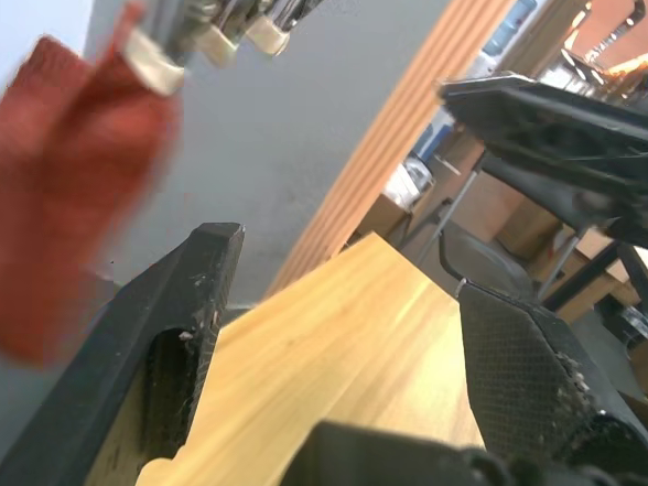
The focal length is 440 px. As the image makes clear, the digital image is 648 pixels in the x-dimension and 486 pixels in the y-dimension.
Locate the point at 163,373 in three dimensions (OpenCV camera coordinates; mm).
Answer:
(-24, 19, 63)

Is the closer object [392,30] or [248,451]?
[248,451]

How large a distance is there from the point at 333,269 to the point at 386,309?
2.92 inches

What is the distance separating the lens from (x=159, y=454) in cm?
6.9

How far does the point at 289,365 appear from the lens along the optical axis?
352 mm

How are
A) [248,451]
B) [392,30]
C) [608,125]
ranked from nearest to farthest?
[608,125] → [248,451] → [392,30]

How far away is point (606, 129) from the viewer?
11.2 cm

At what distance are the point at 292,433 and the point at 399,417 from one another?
9.1cm

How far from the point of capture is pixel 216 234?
0.272 feet

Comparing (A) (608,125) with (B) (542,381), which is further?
(A) (608,125)

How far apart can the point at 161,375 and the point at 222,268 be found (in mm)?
20

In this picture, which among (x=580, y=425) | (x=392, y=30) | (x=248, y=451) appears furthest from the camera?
(x=392, y=30)

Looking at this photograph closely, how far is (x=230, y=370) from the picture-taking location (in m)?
0.33

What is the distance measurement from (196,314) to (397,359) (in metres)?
0.35

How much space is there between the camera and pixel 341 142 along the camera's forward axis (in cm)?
51.0

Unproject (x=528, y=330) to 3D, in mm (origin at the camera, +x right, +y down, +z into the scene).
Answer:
(36, 15, 75)

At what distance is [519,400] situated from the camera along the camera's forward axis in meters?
0.07

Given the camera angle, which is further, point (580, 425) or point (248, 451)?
point (248, 451)

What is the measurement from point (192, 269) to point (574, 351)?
0.07 meters

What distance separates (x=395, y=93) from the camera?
0.45 meters

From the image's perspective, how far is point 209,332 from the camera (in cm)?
6.5

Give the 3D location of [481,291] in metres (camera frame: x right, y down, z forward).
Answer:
(0.034, 0.011, 0.093)
